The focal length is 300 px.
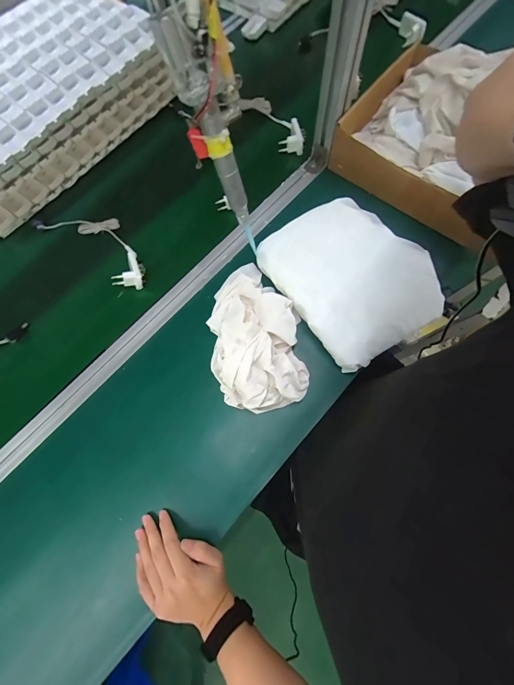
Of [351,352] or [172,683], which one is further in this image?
[172,683]

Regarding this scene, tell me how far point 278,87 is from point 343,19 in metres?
0.515

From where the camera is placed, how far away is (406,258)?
47.4cm

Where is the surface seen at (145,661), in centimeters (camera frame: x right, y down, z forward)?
(-34.5, 98.7, 92.0)

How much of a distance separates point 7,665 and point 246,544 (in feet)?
1.659

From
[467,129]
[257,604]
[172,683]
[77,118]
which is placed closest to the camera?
[467,129]

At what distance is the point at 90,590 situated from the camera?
42.6cm

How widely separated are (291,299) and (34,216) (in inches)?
21.73

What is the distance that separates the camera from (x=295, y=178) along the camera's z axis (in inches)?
23.31

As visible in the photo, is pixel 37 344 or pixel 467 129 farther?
pixel 37 344

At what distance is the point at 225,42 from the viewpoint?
267 mm

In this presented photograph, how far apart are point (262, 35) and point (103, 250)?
70.5cm

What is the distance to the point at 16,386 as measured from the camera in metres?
0.546

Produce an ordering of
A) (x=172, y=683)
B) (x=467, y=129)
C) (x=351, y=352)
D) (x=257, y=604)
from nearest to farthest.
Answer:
(x=467, y=129)
(x=351, y=352)
(x=257, y=604)
(x=172, y=683)

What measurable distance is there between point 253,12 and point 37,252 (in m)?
0.761

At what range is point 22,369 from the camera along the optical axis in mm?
553

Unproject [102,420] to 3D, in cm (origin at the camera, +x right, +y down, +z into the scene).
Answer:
(-30.1, 15.1, 57.7)

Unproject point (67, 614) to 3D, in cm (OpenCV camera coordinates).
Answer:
(-26.1, 37.6, 41.0)

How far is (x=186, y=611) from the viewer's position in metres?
0.377

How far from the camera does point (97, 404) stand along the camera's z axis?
58.2cm

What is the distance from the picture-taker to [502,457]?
0.408m

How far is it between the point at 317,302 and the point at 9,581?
0.586 m

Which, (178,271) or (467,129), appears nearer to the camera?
(467,129)
